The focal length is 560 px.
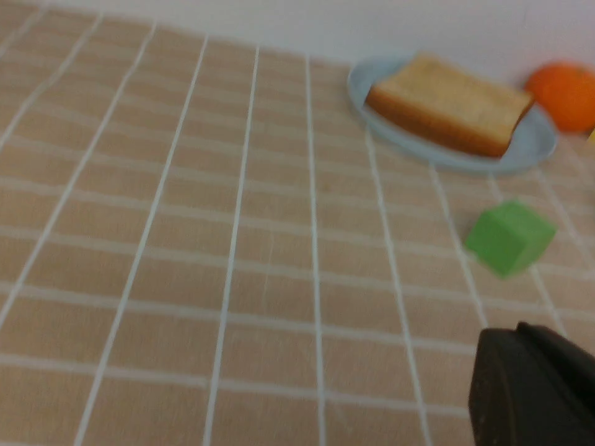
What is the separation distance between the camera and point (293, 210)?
36.2 centimetres

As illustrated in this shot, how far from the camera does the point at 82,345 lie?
0.24m

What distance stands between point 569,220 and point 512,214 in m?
0.11

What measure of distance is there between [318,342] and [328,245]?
0.266ft

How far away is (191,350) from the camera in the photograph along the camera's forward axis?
248 mm

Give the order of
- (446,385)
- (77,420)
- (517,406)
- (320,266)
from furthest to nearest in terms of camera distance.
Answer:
1. (320,266)
2. (446,385)
3. (77,420)
4. (517,406)

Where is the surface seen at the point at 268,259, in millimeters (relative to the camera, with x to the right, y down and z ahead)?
(-16, 21, 314)

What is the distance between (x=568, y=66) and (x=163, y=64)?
1.211 ft

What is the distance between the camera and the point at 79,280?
26.9 cm

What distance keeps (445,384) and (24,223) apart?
0.749 feet

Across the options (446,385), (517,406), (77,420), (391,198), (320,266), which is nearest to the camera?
(517,406)

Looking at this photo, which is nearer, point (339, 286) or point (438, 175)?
point (339, 286)

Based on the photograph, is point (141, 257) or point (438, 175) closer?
point (141, 257)

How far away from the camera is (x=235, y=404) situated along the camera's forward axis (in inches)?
9.07

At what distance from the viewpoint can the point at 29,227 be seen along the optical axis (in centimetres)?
29.2

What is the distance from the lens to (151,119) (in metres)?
0.41

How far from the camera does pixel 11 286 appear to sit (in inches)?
10.11

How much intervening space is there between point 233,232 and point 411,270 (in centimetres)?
10.9

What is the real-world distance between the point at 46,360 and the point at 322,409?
0.380 feet

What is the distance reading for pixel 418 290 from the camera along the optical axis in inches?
12.69

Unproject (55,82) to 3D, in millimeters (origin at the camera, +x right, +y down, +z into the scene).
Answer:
(-182, -106, 425)

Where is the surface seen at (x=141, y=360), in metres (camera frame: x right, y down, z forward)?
(-0.066, 0.059, 0.239)

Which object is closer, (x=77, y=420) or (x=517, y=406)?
(x=517, y=406)
